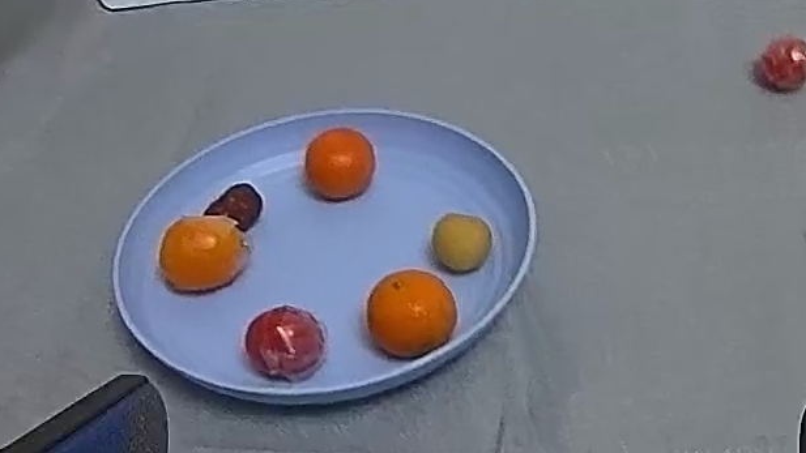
Prompt: Is the blue plate nearer to the camera than the orange fruit located at (410, 312), or the other way round?
Response: The orange fruit.

Prompt: The orange fruit located at (410, 312) less wide than 2 inches? Write 1 for yes and 0 for no.
Response: 1

